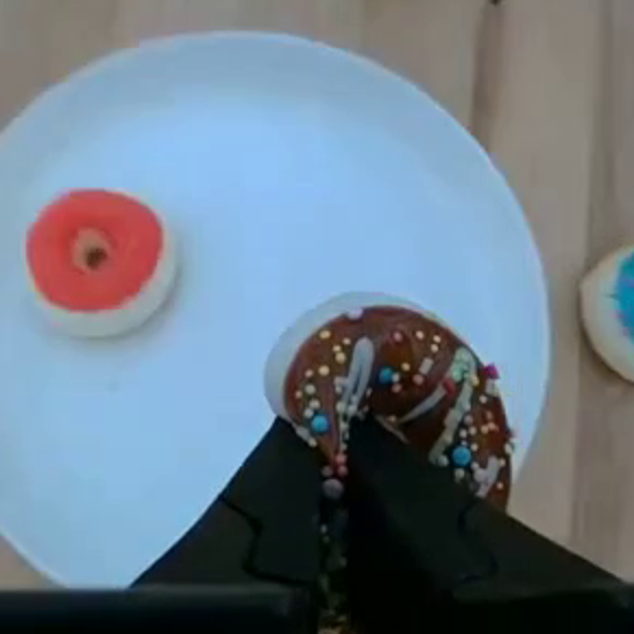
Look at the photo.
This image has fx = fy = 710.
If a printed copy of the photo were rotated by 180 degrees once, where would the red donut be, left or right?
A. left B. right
B. right
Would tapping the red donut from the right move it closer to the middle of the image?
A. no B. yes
A. no
